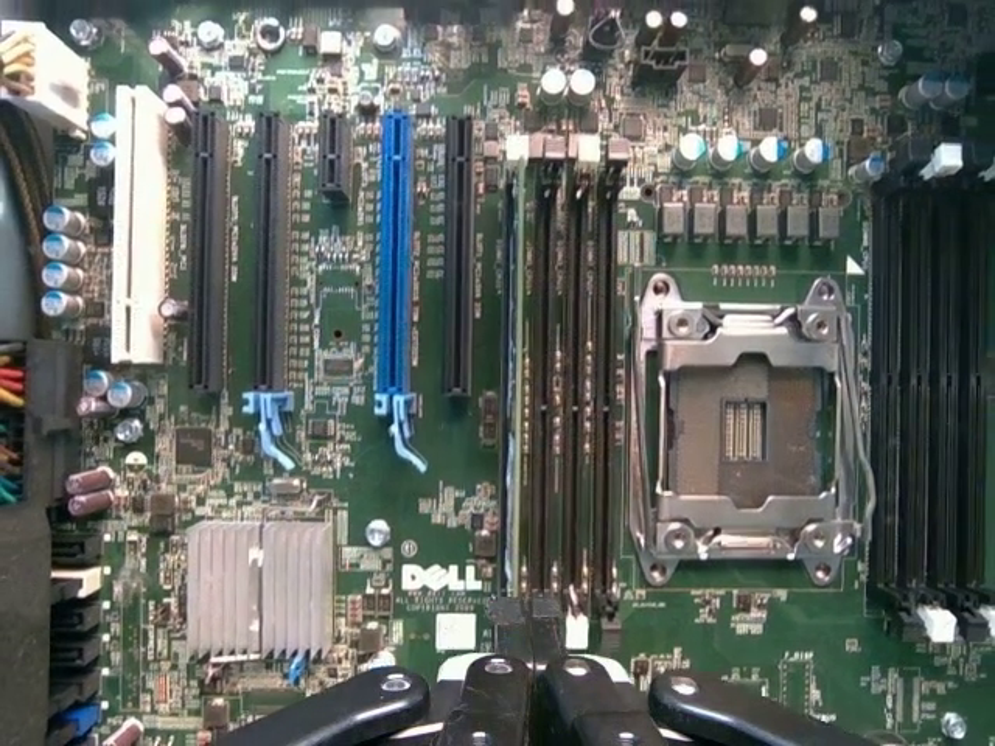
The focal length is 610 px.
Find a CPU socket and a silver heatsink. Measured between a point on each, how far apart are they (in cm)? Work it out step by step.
CPU socket: pixel (747, 421), depth ~ 20.3 cm
Silver heatsink: pixel (258, 588), depth ~ 19.4 cm
Gap in the image plane ~ 16.8 cm
Depth gap = 20.3 - 19.4 = 0.9 cm
Straight-line distance = sqrt(gap in the image plane**2 + depth gap**2) = sqrt(16.8**2 + 0.9**2) = 16.8 cm
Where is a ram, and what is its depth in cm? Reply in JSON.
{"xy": [510, 373], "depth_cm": 20.2}
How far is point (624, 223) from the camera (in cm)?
20.5
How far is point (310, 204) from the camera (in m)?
0.20
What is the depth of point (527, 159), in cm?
19.9
